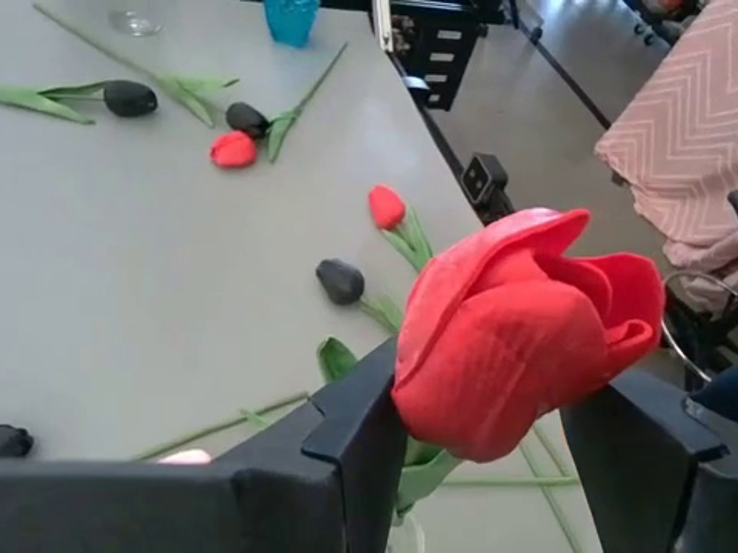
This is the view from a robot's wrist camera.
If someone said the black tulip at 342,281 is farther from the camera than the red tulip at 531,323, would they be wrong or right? Right
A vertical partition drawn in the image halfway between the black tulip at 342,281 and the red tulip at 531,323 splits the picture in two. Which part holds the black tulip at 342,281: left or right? Left
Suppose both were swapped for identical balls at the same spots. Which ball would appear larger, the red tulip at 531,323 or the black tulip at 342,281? The red tulip
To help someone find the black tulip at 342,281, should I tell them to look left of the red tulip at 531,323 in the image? Yes
